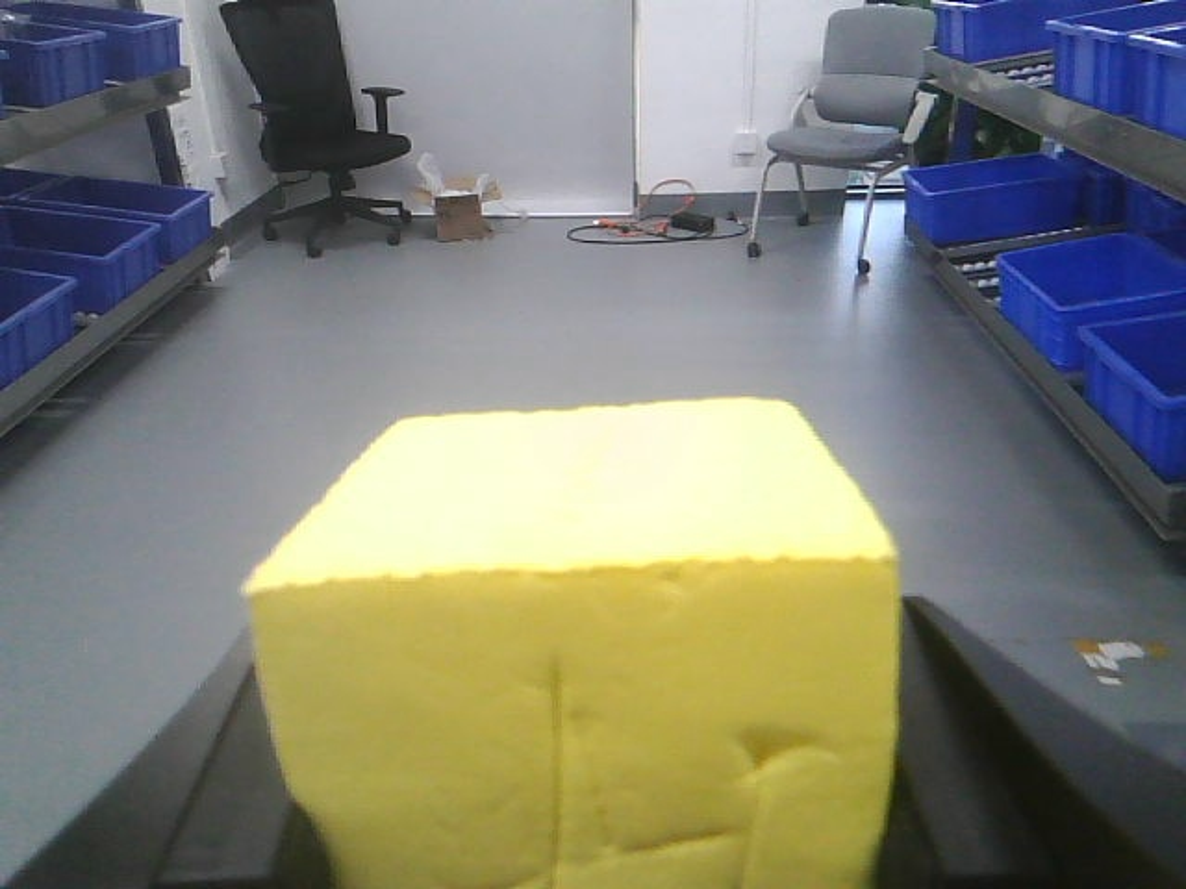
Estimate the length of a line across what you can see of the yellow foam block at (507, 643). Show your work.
Physical size ≈ 5.5 cm
Edge pixels: (252, 643), (899, 643)
Apparent size = 899 - 252 = 647 px
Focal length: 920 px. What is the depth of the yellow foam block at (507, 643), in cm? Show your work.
Depth = focal length × physical size / apparent size = 920 × 5.5 / 647 = 7.8 cm
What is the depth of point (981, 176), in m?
2.96
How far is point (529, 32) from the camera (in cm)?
381.4
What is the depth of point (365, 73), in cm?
393.0
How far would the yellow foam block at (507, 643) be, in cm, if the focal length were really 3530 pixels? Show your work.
Depth = focal length × physical size / apparent size = 3530 × 5.5 / 647 = 30.0 cm
